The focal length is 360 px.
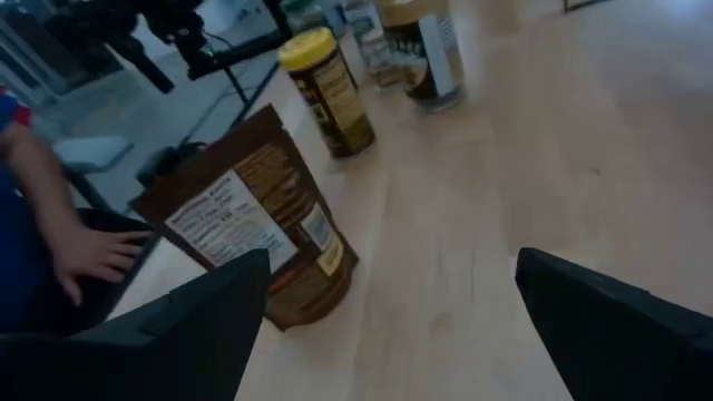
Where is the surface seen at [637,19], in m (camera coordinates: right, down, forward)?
(0.255, -0.167, 0.329)

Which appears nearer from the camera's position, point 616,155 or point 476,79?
point 616,155

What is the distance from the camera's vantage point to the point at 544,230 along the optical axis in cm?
21.4

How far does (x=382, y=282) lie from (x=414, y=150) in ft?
0.434

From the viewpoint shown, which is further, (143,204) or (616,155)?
(616,155)

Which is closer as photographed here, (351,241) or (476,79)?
(351,241)

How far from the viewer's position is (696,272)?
16.8 cm

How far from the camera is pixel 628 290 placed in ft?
0.254

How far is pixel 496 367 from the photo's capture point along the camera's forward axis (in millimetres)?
172

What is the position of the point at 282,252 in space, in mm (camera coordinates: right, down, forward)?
(-42, 28, 198)

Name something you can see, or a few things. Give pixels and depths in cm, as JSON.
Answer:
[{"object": "brown packet", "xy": [256, 233], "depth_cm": 18.9}]

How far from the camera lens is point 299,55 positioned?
280mm

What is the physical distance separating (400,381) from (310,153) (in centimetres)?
25.7

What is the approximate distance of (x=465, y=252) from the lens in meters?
0.224

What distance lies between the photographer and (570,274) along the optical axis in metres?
0.085

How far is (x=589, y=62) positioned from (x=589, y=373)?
1.045ft

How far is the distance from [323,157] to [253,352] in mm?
198

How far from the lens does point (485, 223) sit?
233 millimetres
